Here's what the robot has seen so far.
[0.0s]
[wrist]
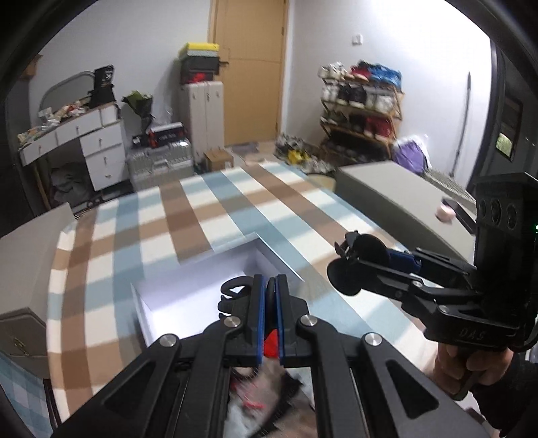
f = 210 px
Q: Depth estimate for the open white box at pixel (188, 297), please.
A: Roughly 26.4cm.
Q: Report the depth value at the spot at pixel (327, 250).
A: Depth: 35.8cm.
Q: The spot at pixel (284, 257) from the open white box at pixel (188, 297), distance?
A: Straight line: 16.5cm.
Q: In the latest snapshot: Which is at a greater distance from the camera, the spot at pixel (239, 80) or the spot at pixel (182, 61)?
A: The spot at pixel (239, 80), by depth.
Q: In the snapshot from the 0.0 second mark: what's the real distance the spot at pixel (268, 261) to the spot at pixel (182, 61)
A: Somewhere around 186.4cm.
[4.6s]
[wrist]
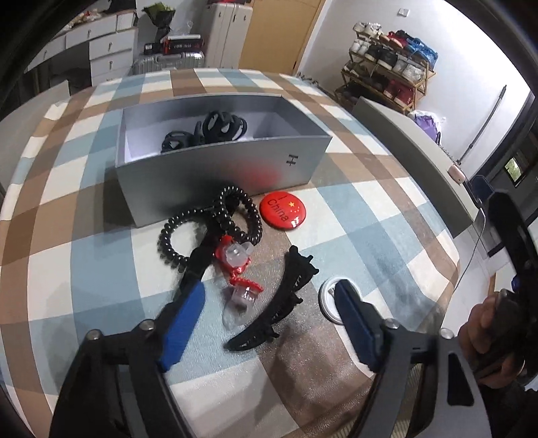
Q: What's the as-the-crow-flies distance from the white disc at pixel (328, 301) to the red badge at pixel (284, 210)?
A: approx 8.7cm
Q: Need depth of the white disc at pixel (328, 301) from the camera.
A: It's roughly 15.2cm from the lens.
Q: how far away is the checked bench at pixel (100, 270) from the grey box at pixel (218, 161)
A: 12.3cm or so.
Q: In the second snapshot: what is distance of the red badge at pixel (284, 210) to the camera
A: Somewhere near 18.6cm.
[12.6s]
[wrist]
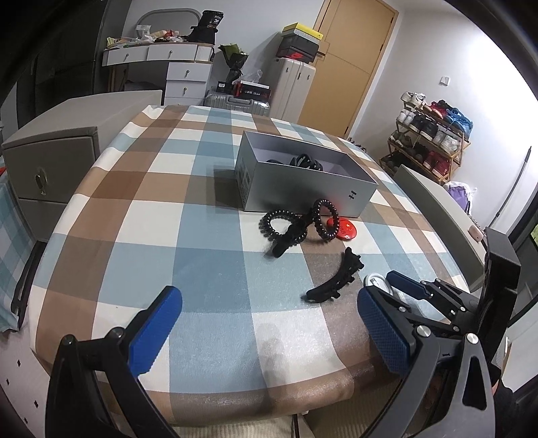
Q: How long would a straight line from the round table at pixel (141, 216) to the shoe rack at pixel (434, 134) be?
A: I get 174.9cm.
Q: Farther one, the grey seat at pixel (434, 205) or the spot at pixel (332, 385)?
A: Probably the grey seat at pixel (434, 205).
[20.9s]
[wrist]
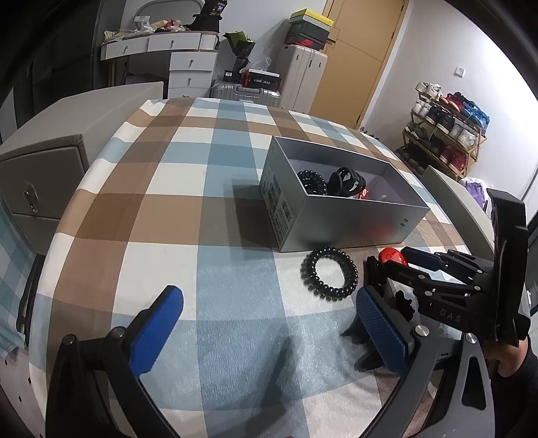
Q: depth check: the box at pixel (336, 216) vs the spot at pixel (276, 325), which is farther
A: The more distant is the box at pixel (336, 216).
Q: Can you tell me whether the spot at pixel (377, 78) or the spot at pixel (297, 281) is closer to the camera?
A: The spot at pixel (297, 281), by the look of it.
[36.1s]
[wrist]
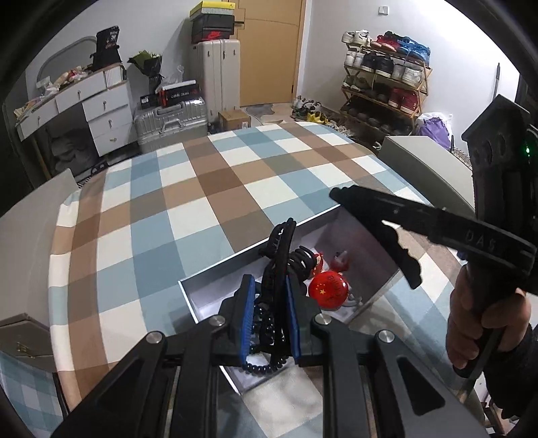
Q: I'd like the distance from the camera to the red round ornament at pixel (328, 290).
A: It's about 20.4cm away.
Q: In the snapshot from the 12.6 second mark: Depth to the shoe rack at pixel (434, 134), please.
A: Roughly 104.8cm.
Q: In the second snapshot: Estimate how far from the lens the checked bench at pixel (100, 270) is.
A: Around 11.6cm.
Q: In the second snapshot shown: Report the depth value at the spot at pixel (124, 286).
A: Estimated at 11.8cm.
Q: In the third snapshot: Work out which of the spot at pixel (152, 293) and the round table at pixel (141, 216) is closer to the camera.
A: The spot at pixel (152, 293), by the look of it.
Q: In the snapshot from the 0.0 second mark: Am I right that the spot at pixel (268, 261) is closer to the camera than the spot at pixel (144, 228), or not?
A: Yes.
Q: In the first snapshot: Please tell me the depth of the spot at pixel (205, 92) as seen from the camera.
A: Its depth is about 124.7cm.
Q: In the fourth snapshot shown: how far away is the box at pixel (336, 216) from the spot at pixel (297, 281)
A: 6.1cm
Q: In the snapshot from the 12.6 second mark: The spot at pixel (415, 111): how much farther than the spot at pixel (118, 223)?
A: About 100.6cm.
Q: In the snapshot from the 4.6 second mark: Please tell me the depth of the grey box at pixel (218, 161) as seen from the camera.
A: 13.7cm.
